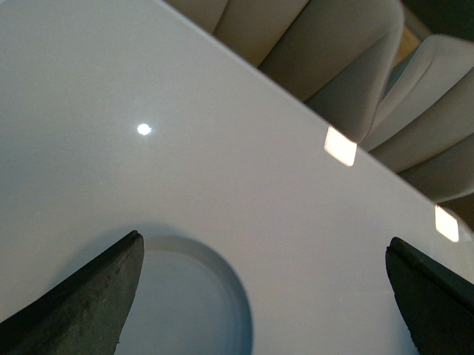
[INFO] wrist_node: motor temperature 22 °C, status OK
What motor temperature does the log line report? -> The log line reports a motor temperature of 22 °C.
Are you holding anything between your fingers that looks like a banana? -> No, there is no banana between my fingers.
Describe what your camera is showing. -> Two dark gripper fingers are over a pale, smooth tabletop with a light round plate-like object at the bottom and beige padded seating along the far edge.
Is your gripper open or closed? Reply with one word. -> Open
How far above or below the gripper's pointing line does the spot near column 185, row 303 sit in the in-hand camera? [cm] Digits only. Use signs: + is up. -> -20.0
